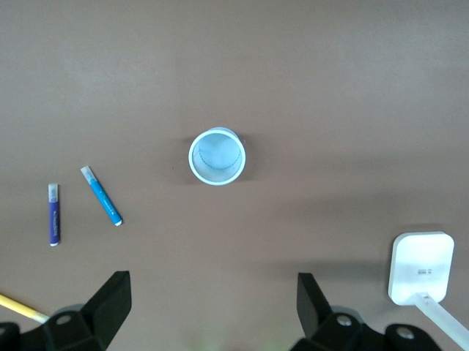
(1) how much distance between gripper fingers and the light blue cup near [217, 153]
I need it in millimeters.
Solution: 388 mm in a straight line.
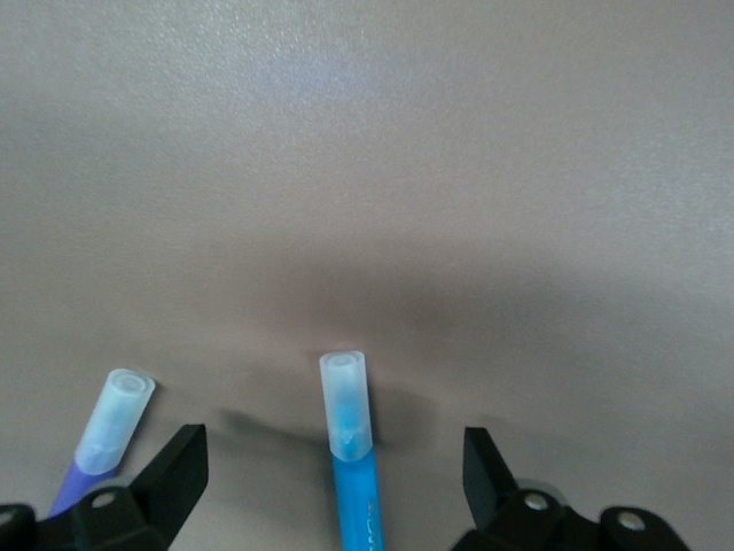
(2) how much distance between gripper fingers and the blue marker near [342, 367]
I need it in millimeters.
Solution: 31 mm in a straight line.
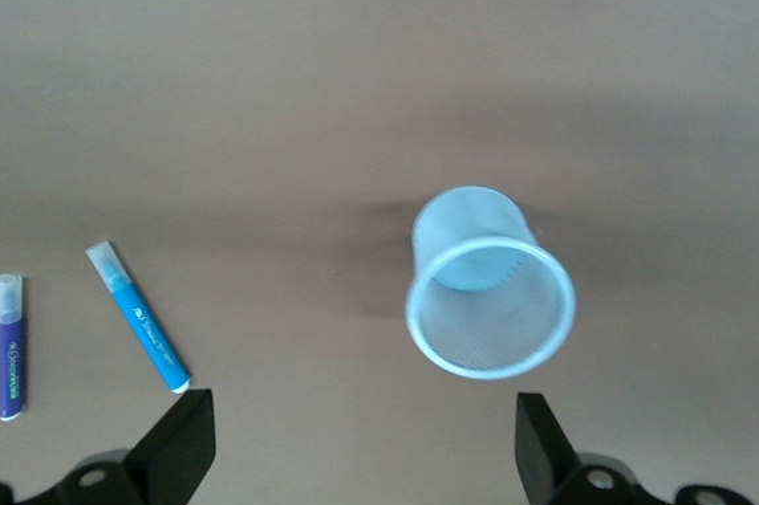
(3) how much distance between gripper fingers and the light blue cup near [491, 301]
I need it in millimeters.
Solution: 206 mm in a straight line.
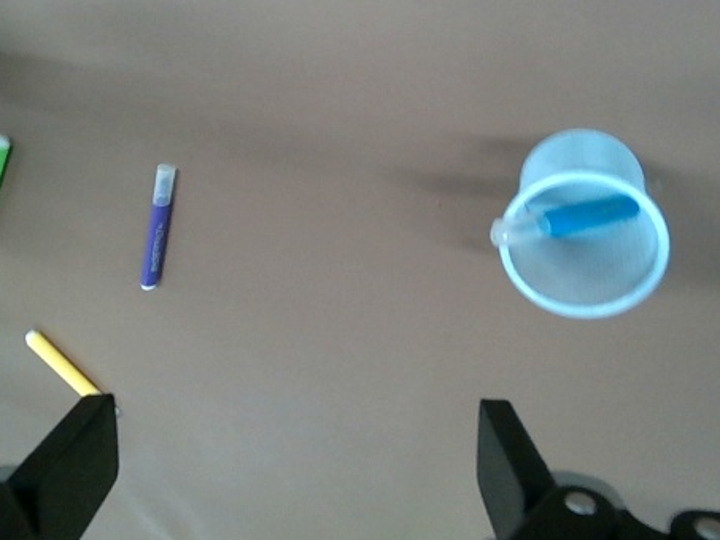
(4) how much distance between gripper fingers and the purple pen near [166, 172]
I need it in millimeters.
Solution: 408 mm in a straight line.
